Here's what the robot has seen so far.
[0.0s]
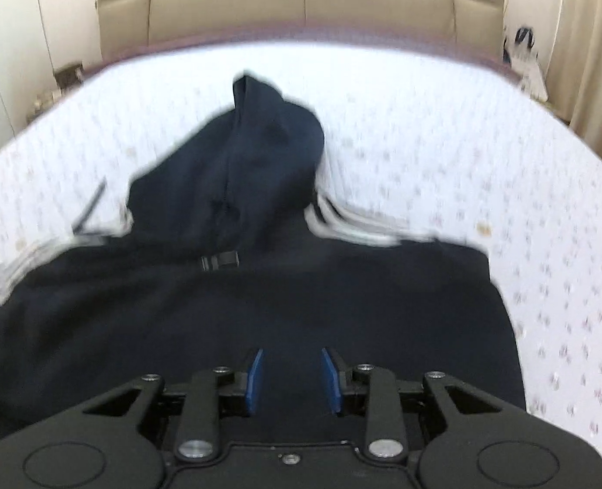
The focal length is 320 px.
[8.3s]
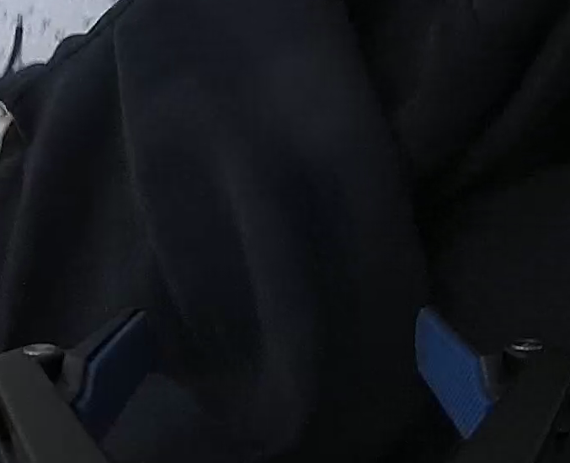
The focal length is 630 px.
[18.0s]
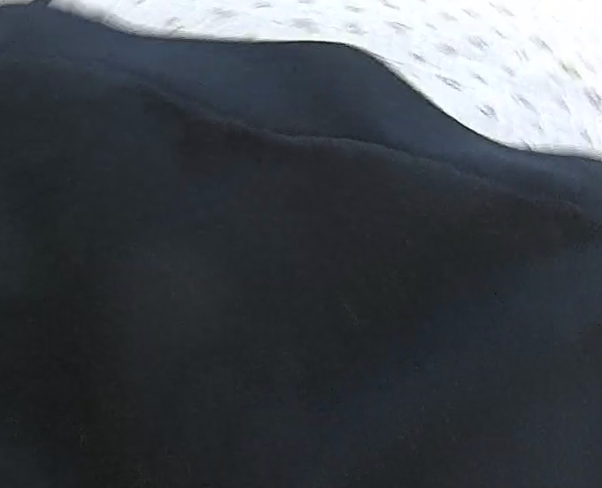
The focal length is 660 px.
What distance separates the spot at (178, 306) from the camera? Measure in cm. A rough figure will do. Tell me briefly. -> 15 cm or so.
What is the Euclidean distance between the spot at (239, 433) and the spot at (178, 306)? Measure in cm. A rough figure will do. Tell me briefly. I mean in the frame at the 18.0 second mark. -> About 3 cm.
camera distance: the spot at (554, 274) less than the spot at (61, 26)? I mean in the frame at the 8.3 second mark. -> Yes
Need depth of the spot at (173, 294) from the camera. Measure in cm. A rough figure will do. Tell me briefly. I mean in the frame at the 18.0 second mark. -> That's 15 cm.
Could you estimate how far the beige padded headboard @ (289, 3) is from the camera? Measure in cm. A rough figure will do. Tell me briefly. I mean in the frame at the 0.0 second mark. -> 106 cm, roughly.
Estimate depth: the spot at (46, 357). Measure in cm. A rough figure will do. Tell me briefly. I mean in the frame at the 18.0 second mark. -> I'd estimate 14 cm.
